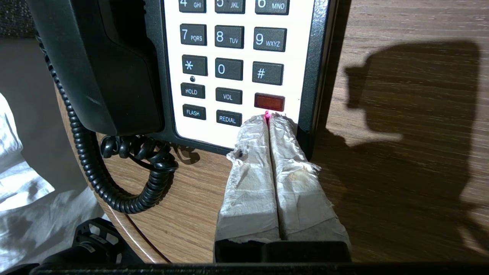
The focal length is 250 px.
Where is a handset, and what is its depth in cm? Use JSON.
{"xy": [103, 65], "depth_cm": 12.0}
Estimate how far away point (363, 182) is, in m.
0.153
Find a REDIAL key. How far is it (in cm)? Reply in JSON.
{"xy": [228, 119], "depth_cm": 13.7}
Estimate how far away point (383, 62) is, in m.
0.132
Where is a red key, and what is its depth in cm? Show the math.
Position in the image: (269, 102)
Edges: (254, 100), (284, 104)
Span in pixels = √((284 − 254)² + (104 − 100)²) = 30 px
Real span ≈ 1.5 cm
Depth = focal length × real span ÷ span in pixels = 250 × 1.5 ÷ 30 = 12.5 cm
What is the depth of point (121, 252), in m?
0.482
